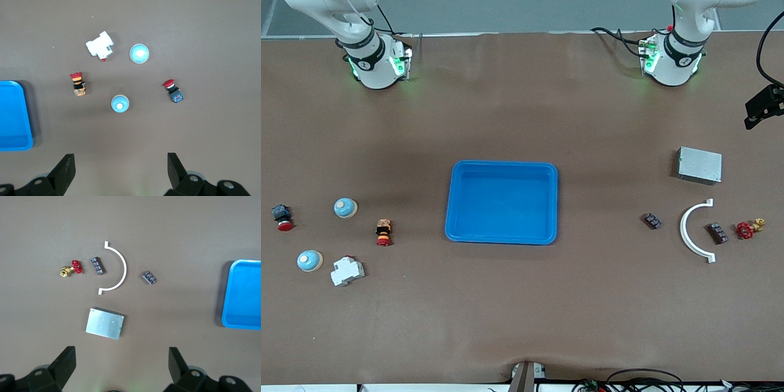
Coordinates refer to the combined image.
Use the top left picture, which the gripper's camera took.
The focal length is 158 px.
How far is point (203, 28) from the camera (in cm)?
51.2
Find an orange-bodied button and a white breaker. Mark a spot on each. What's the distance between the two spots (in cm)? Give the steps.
Orange-bodied button: at (78, 84), depth ≈ 53.2 cm
White breaker: at (100, 45), depth ≈ 49.5 cm
Gap across the image ≈ 14.5 cm
Depth gap = 53.2 - 49.5 = 3.7 cm
Total distance = sqrt(gap across the image^2 + depth gap^2) = sqrt(14.5^2 + 3.7^2) = 15.0 cm
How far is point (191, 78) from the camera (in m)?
0.550
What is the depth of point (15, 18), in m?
0.511
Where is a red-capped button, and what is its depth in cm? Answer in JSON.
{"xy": [174, 91], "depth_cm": 53.5}
